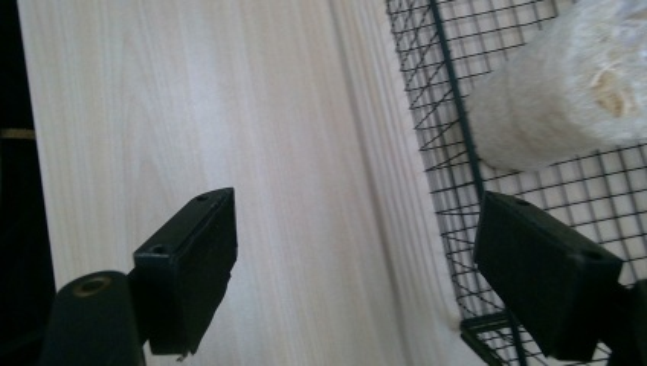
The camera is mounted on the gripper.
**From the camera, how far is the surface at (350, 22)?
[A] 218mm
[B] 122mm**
A

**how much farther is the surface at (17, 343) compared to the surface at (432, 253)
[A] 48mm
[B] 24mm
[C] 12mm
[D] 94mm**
D

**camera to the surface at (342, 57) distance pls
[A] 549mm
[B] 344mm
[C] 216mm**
C

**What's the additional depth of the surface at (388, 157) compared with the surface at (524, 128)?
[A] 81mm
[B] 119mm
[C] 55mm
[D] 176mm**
C

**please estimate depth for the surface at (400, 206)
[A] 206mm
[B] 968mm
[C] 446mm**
A

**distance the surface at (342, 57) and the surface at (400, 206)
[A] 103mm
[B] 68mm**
A

